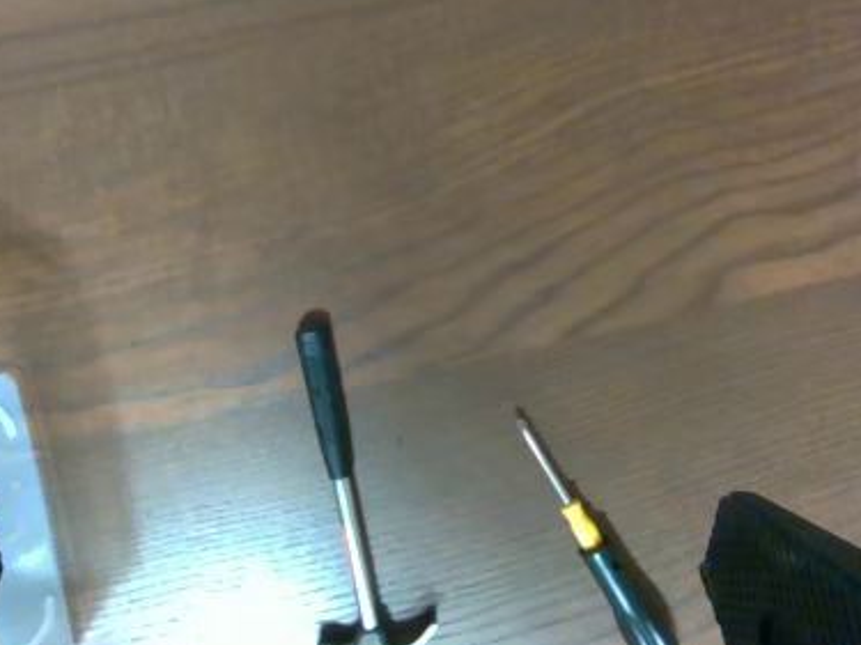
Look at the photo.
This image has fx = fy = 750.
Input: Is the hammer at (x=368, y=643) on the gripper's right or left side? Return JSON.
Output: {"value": "right"}
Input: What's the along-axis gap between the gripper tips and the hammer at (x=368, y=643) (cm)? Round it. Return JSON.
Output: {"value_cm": 20}
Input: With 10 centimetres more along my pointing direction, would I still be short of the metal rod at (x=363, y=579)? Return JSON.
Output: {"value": true}
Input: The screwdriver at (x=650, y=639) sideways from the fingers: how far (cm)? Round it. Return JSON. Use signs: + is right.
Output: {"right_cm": 15}
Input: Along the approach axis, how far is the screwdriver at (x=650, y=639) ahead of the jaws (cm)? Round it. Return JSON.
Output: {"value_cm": 19}
